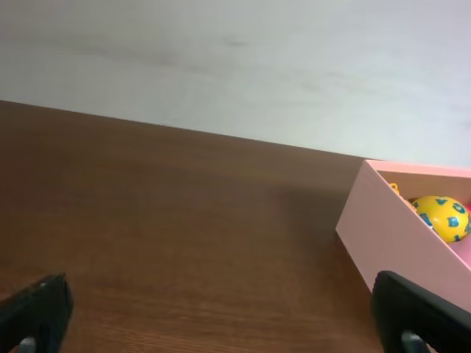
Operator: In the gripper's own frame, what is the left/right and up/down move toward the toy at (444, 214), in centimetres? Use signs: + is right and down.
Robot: [24.2, 11.8]
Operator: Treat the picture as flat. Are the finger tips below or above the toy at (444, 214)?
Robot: below
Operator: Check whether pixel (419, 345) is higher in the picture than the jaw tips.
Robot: no
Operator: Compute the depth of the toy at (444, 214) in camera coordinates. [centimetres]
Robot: 34.8
